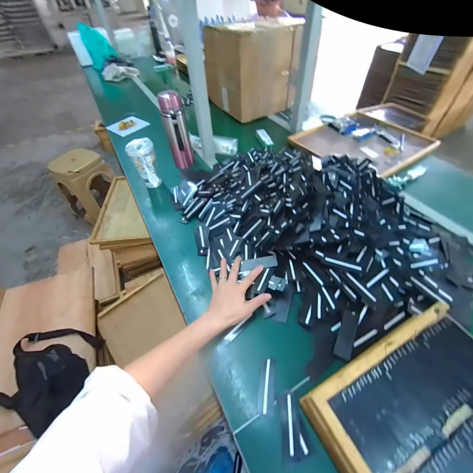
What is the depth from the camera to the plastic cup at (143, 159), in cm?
78.1
